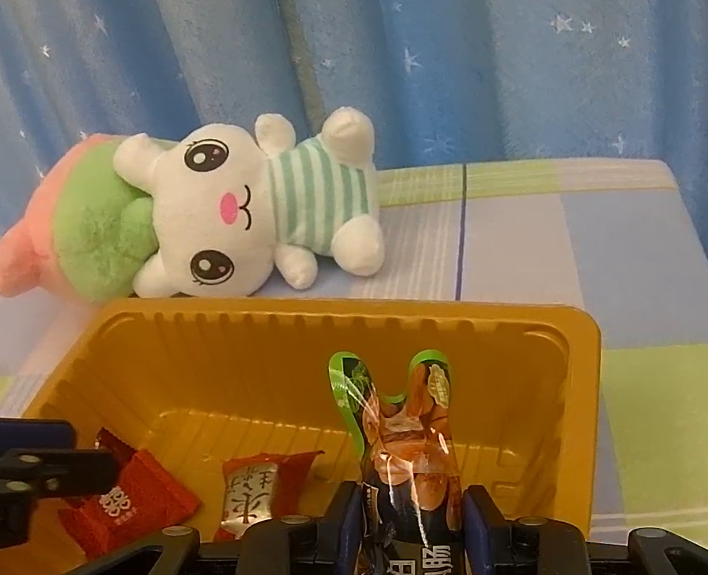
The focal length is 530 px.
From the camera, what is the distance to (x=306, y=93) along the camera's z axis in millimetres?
520

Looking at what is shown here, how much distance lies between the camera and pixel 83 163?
38.1cm

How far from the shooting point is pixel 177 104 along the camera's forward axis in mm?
636

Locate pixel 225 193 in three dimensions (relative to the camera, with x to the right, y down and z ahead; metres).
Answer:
(-0.084, -0.062, 0.345)

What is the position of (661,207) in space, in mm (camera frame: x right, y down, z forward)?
(225, -67, 356)

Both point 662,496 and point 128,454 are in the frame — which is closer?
point 662,496

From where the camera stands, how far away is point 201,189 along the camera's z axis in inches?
13.49

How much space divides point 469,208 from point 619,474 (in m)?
0.247

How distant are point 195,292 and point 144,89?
382mm

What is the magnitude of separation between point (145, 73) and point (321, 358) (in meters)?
0.523

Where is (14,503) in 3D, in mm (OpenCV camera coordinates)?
(-108, 61, 135)

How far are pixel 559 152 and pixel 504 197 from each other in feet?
0.396

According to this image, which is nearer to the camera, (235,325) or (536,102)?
(235,325)

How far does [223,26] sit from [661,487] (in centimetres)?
48.8

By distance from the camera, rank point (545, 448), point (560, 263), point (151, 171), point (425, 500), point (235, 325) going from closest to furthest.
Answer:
point (425, 500) < point (545, 448) < point (235, 325) < point (560, 263) < point (151, 171)

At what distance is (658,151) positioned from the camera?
1.465 ft

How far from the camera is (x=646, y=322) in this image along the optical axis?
273mm

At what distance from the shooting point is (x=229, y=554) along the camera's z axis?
0.083 m

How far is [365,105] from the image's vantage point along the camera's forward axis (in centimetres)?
52.8

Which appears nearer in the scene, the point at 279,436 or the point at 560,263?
the point at 279,436

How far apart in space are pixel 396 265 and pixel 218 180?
133 millimetres

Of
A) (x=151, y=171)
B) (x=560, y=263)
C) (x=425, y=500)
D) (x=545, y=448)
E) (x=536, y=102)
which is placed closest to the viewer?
(x=425, y=500)

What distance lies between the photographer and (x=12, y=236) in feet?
1.212
